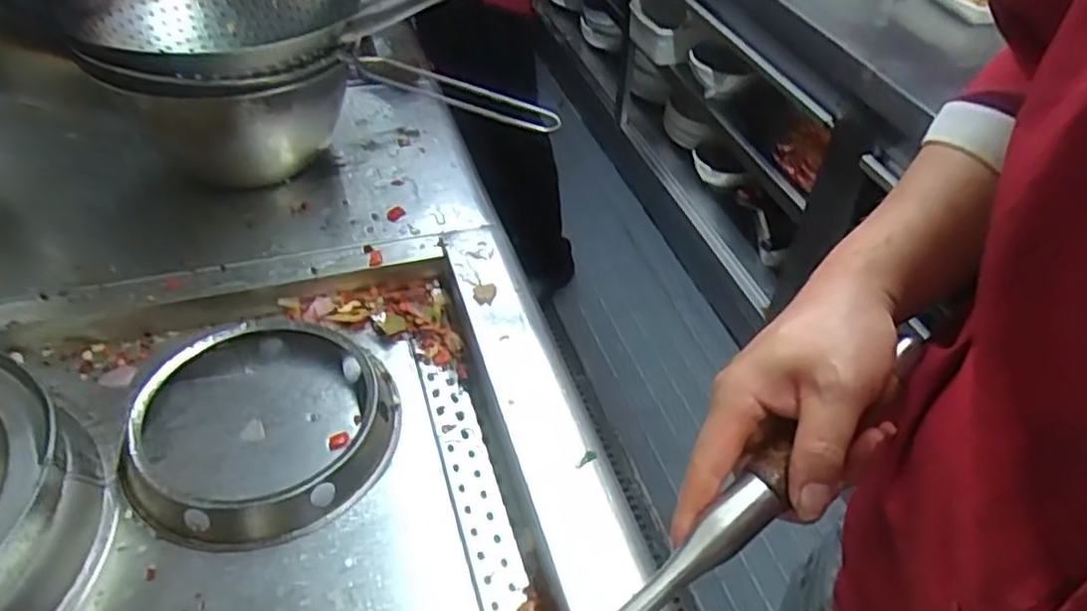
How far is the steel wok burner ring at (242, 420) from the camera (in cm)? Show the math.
Opposite edges: (123, 434), (398, 434)
Real size ≈ 25.0 cm
Size in the image = 398 - 123 = 275 px
Focal length ≈ 720 px
Distance from the camera = focal length · real size / size in the image = 720 · 25.0 / 275 = 65.5 cm
